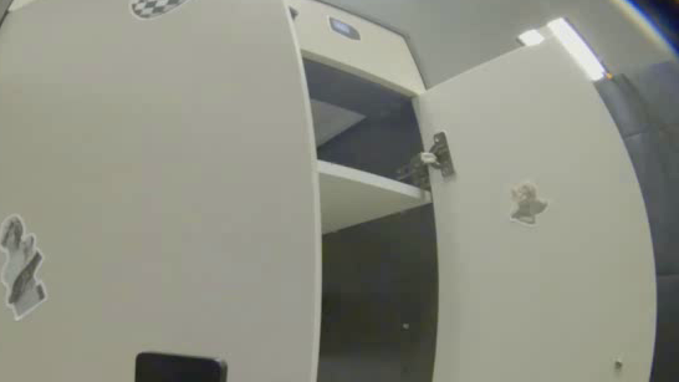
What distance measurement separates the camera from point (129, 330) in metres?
0.114

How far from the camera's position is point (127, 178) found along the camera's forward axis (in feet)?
0.454

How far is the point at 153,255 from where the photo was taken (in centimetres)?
12.9

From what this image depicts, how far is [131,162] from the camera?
0.141 m

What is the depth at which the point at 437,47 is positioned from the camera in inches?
13.93
